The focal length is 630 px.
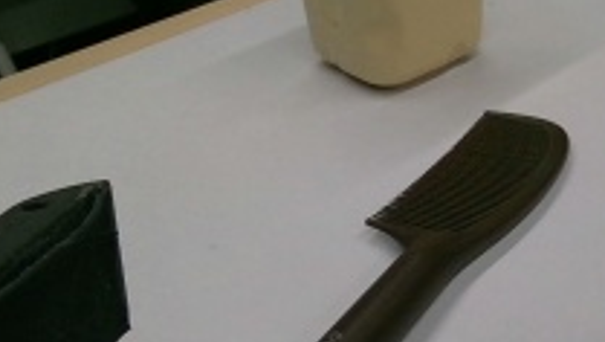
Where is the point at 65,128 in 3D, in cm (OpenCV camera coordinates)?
(-13.0, -2.3, 37.1)

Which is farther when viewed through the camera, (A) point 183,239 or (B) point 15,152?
(B) point 15,152

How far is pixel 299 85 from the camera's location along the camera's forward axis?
14.55 inches

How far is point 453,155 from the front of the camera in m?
0.274

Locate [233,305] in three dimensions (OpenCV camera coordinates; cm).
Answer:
(-2.4, 4.9, 23.1)

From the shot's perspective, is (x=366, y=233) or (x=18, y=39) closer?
(x=366, y=233)

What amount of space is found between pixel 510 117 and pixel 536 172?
0.050m

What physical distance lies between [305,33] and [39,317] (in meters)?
0.375

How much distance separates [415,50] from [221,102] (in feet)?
0.374

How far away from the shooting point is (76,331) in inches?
3.31

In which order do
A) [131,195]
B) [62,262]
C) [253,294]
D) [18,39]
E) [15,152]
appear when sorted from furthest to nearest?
[18,39]
[15,152]
[131,195]
[253,294]
[62,262]

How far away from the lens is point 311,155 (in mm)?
305

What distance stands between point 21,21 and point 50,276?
1729 millimetres

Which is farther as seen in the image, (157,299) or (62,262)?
(157,299)

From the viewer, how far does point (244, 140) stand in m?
0.328

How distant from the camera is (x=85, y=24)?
1725mm

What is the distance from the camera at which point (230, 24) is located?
1.543 ft

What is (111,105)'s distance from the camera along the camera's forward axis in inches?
15.27

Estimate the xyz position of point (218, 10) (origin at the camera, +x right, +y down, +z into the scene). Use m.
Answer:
(-0.069, -0.137, 0.559)

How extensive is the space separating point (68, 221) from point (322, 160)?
218 millimetres

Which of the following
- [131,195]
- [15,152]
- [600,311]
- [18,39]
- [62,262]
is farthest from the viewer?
[18,39]

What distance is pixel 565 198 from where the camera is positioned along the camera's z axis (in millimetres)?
246

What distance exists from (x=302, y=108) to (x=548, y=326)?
0.620 ft
